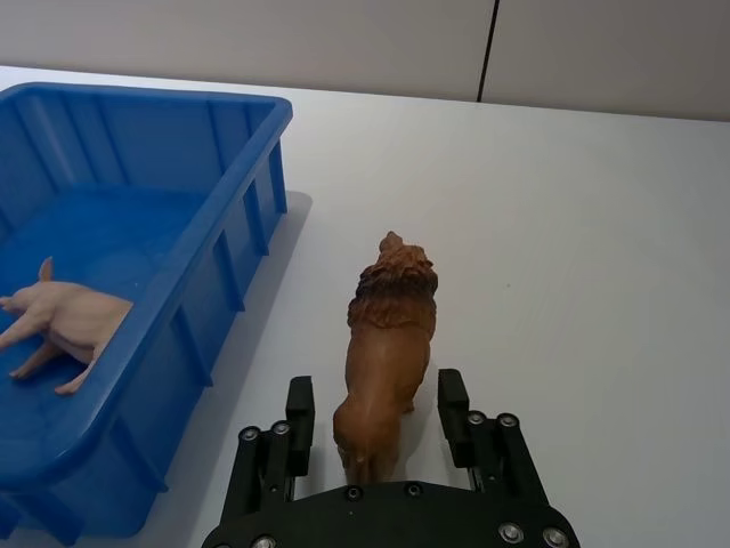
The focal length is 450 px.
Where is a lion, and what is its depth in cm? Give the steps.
Location: (395, 309)
Endpoints: (347, 353), (427, 367)
Apparent size = √((427 - 347)² + (367 - 353)²) = 81 px
Physical size ≈ 2.9 cm
Distance = focal length × physical size / apparent size = 450 × 2.9 / 81 = 16.1 cm
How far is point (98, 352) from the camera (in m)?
0.181
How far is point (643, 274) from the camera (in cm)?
27.3
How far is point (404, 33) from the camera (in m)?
0.442
